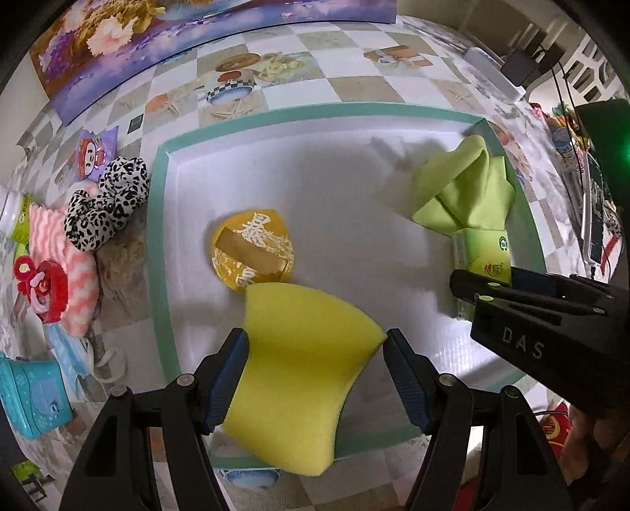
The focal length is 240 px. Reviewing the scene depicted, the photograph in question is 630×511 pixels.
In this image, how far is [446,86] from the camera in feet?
0.648

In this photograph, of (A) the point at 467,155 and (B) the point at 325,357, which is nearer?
(B) the point at 325,357

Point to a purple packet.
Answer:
(94,153)

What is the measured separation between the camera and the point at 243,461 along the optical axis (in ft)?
0.369

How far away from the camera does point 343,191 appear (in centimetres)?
16.4

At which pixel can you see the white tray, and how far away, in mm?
(165, 235), 144 mm

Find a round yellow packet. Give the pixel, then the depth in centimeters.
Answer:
(254, 249), 13.5 centimeters

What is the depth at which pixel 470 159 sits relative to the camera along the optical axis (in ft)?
0.435

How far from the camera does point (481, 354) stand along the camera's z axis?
0.149 m

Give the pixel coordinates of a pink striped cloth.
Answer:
(75,275)

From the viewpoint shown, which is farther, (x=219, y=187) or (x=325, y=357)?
(x=219, y=187)

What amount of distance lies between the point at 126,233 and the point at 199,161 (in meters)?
0.087

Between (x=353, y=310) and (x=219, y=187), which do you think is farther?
(x=219, y=187)

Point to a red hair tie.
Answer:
[43,283]

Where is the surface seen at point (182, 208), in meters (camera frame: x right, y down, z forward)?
(-0.098, -0.046, 0.158)

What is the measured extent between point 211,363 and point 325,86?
0.242 m

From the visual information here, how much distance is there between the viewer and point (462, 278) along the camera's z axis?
131 millimetres

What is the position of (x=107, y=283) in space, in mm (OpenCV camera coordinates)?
(-175, 11, 149)

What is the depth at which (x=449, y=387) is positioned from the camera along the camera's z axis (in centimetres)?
6.5

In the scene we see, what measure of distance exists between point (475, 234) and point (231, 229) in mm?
158

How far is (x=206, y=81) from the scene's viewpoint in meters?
0.183

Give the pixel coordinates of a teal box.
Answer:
(31, 397)

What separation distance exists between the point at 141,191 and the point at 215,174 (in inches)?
2.68
